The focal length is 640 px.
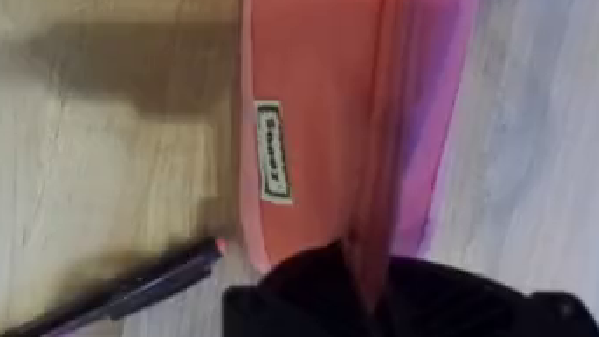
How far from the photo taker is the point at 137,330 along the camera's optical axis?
26.4cm

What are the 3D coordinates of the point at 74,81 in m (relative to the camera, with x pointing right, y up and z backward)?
(-0.093, 0.036, -0.256)

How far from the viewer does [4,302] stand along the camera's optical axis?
0.255m

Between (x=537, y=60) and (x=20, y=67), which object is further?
(x=537, y=60)

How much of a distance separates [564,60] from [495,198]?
0.064 metres

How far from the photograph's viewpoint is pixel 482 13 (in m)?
0.283

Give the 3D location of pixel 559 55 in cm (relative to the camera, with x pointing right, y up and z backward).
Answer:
(10.7, 4.7, -29.0)

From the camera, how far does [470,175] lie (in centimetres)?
28.6

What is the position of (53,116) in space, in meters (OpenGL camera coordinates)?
(-0.102, 0.022, -0.255)

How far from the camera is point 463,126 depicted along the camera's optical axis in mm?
284

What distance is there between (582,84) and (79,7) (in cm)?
21.2

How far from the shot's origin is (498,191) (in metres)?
0.288

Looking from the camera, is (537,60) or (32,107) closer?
(32,107)

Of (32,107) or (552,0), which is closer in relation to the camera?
(32,107)

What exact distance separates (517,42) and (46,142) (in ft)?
0.659

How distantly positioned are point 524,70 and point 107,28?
0.175 metres

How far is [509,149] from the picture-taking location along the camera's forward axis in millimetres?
288

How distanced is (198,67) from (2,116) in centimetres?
8.3

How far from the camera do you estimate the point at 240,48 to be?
0.263 m

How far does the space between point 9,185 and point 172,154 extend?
6.9 cm

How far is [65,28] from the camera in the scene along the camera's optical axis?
0.254 m
